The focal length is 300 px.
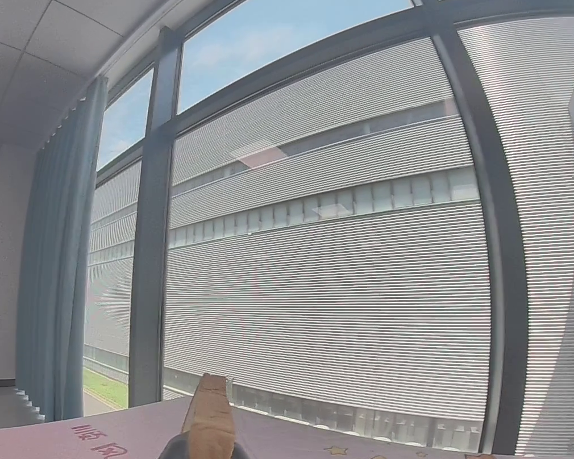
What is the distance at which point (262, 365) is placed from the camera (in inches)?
41.98

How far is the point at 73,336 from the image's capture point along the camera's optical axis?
143.5cm

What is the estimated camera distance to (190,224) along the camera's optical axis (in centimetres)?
142.8

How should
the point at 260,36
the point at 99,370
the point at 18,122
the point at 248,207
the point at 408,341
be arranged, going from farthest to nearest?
the point at 18,122, the point at 99,370, the point at 260,36, the point at 248,207, the point at 408,341

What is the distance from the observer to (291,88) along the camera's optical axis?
4.210ft

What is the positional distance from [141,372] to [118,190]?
1268mm

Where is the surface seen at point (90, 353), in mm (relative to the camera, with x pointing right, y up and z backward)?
(-1397, -872, -1681)

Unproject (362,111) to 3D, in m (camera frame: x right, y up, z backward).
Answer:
(0.287, 0.432, -1.098)

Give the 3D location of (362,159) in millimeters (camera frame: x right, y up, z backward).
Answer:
(267, 246, -1061)

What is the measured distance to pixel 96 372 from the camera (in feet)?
5.363

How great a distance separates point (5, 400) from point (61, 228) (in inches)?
70.21

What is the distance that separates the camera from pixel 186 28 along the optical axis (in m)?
1.835

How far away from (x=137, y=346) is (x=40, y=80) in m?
2.454

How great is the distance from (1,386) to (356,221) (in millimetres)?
3486

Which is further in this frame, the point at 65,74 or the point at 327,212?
the point at 65,74

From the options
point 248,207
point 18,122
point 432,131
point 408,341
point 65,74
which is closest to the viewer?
point 408,341

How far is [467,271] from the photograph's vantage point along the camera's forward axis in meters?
0.823

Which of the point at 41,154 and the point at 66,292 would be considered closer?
the point at 66,292

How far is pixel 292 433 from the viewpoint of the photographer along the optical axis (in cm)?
44.5

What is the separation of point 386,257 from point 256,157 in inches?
27.26

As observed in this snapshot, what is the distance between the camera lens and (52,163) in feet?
6.798

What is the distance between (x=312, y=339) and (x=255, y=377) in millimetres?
295

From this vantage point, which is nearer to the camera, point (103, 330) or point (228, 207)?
point (228, 207)
